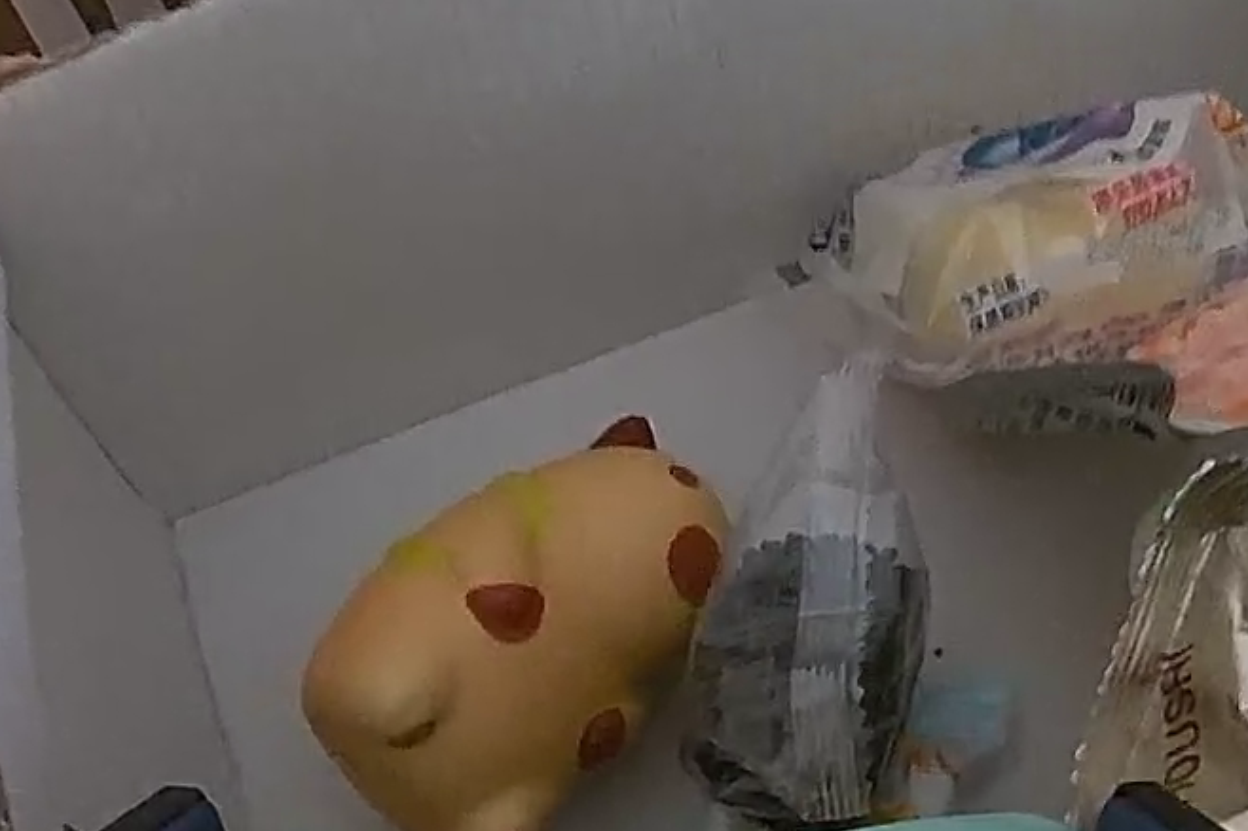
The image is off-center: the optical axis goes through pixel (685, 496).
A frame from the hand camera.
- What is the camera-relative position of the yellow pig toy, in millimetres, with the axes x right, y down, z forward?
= (-21, 27, 202)
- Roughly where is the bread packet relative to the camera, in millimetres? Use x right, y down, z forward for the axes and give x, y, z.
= (61, -34, 213)
